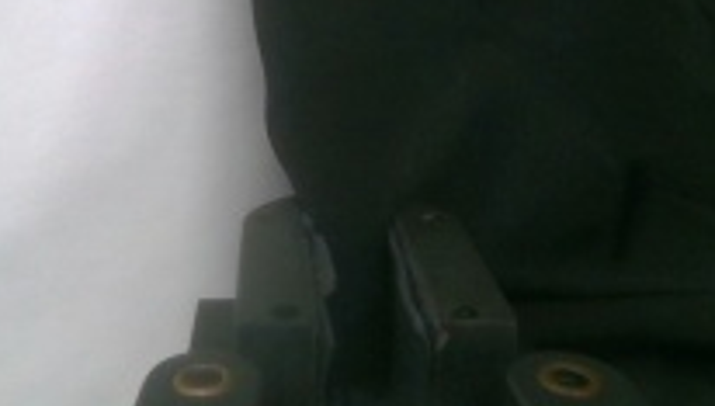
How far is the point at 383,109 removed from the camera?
152mm

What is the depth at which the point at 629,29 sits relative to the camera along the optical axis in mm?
202

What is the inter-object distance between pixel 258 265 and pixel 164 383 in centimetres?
2.4

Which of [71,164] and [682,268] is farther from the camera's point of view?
[682,268]

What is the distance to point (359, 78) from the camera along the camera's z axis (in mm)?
153

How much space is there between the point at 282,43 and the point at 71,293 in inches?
2.45

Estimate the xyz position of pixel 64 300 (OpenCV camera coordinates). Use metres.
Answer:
(-0.047, 0.016, 0.116)

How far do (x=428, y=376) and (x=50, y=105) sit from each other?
85mm

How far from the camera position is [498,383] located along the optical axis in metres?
0.080

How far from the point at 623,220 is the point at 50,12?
0.131 meters

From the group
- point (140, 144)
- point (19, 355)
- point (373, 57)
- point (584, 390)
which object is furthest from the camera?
point (373, 57)

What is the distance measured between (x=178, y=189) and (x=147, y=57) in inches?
1.08

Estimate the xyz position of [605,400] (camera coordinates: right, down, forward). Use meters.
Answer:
(0.022, 0.018, 0.071)

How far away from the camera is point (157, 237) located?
12.7cm

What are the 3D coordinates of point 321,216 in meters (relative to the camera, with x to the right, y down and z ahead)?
(-0.006, 0.002, 0.119)

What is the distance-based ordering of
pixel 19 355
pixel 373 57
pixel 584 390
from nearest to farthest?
1. pixel 584 390
2. pixel 19 355
3. pixel 373 57

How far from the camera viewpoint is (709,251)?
0.612ft

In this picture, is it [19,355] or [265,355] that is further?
[19,355]

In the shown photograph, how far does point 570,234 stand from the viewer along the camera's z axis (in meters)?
0.171

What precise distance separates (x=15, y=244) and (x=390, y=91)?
0.079 meters

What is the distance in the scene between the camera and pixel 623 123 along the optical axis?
19.0 cm

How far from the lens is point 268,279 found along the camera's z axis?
0.088 meters

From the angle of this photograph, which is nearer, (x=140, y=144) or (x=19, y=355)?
(x=19, y=355)
